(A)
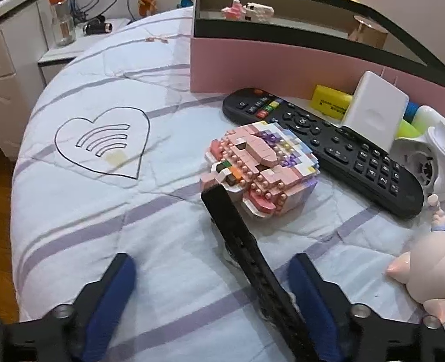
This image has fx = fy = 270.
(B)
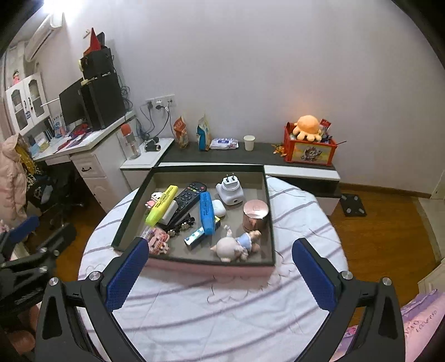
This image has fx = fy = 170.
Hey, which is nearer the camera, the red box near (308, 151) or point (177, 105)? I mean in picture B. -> The red box near (308, 151).
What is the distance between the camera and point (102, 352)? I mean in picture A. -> 7 cm.
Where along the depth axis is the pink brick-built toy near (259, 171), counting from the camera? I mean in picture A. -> 12 cm.
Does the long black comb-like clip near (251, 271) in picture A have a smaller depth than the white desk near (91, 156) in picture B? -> Yes.
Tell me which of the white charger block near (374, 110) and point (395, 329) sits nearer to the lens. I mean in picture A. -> Point (395, 329).
